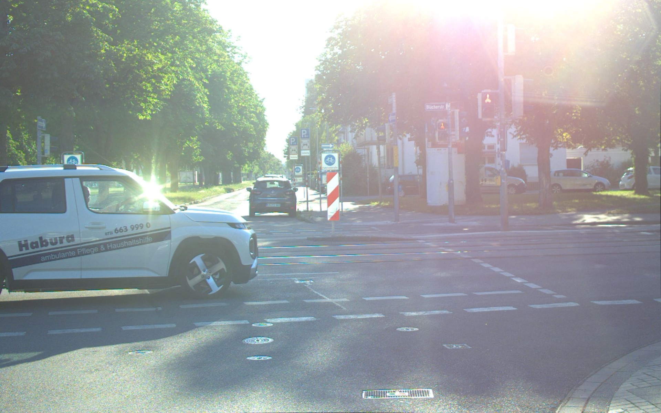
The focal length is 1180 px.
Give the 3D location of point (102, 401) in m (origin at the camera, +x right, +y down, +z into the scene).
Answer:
(-1.55, 1.36, 8.10)

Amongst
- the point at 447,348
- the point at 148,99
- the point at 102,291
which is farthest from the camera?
the point at 148,99

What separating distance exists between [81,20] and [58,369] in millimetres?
29245

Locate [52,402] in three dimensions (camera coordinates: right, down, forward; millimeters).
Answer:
(-1904, 1374, 8155)

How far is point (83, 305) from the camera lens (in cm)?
1350

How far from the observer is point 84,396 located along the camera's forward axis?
27.2ft

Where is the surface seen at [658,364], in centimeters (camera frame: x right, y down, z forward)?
(257, 125, 917)

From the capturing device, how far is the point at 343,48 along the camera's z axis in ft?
187

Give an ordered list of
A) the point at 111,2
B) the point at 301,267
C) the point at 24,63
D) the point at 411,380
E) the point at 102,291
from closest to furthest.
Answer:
1. the point at 411,380
2. the point at 102,291
3. the point at 301,267
4. the point at 24,63
5. the point at 111,2

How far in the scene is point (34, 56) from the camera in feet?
122

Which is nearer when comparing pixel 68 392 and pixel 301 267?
pixel 68 392

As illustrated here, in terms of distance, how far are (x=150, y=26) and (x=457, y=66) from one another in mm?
13942

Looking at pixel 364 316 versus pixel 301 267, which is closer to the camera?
pixel 364 316

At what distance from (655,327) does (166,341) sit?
4.65 metres

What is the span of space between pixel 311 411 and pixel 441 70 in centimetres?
3110

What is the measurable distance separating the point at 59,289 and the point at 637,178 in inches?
2202

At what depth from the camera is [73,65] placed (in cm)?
3877

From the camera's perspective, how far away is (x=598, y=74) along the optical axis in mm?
32006

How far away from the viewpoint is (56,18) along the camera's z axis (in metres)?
37.6

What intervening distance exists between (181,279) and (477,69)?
2178 centimetres

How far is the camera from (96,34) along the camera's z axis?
38100 millimetres

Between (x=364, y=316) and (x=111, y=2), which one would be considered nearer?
(x=364, y=316)

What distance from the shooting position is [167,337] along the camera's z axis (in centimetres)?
1096
